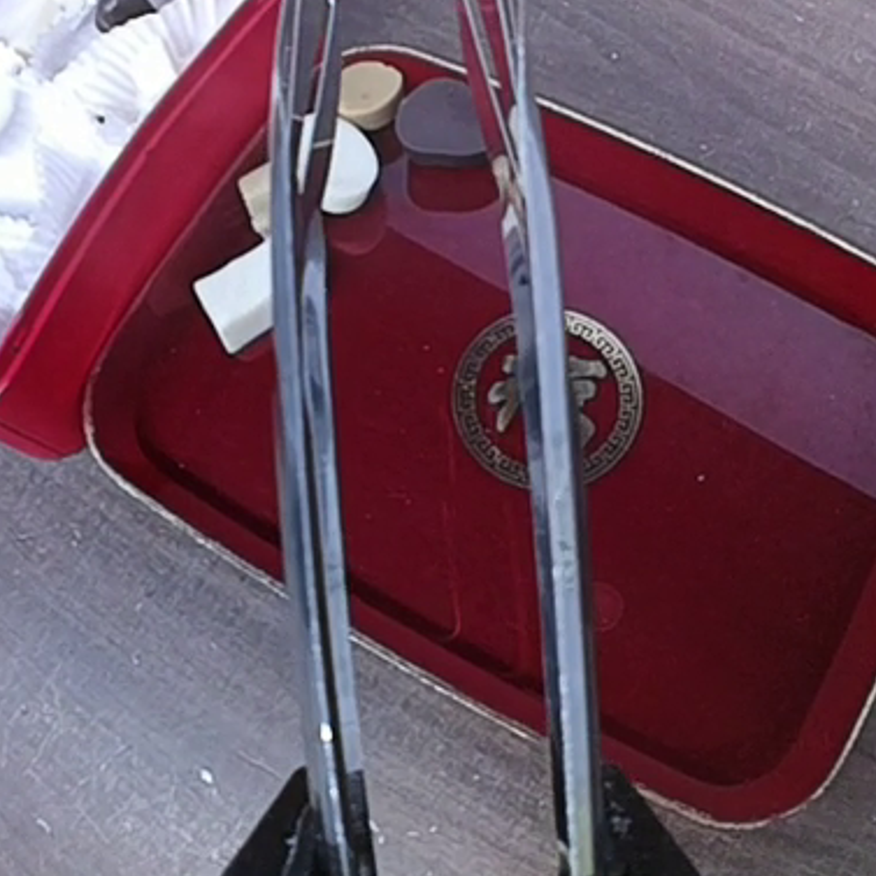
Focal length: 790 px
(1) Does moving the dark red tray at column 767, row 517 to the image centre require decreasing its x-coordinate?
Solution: yes
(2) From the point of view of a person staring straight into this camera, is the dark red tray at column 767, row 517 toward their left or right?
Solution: left
